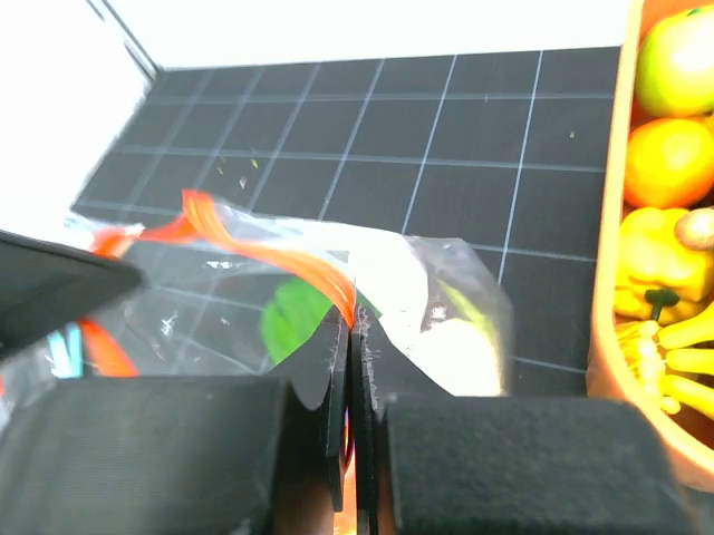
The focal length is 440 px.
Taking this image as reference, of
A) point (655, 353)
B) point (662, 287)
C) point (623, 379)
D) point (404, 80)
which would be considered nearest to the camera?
point (623, 379)

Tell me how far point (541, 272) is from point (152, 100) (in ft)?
2.255

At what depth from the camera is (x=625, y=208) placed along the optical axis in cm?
36.5

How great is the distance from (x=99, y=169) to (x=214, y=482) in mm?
790

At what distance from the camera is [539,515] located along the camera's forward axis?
0.094 ft

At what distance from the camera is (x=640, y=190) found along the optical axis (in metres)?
0.344

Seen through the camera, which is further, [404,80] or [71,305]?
[404,80]

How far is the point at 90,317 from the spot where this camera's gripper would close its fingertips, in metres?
0.151

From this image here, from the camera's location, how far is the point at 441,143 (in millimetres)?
521

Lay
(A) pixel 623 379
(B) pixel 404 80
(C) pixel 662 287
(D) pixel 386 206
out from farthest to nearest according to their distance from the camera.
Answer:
(B) pixel 404 80, (D) pixel 386 206, (C) pixel 662 287, (A) pixel 623 379

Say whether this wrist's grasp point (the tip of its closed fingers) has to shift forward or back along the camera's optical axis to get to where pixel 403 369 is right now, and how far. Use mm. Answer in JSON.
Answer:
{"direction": "back", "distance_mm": 59}

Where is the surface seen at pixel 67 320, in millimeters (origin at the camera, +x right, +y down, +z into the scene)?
(-142, 26, 212)

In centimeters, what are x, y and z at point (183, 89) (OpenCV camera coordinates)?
(-29.6, -30.0, 73.3)

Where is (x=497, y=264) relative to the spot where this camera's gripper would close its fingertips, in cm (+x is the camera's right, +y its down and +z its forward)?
(13.8, -2.0, 27.9)

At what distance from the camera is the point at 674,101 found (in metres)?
0.330

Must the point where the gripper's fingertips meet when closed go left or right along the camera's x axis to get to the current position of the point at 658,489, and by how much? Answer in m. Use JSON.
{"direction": "right", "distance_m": 0.024}

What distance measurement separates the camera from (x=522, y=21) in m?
0.547

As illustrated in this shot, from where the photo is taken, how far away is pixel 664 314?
0.309m

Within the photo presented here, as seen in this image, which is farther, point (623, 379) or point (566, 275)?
point (566, 275)

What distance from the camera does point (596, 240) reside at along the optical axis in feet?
1.351

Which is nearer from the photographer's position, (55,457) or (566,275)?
(55,457)

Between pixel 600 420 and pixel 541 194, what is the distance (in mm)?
461

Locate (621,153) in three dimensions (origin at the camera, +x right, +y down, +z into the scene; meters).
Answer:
(0.157, -0.068, 0.258)

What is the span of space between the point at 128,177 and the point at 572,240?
2.017 ft

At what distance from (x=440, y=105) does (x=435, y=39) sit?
118mm

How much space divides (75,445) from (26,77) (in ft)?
2.692

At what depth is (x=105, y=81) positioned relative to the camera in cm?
67.9
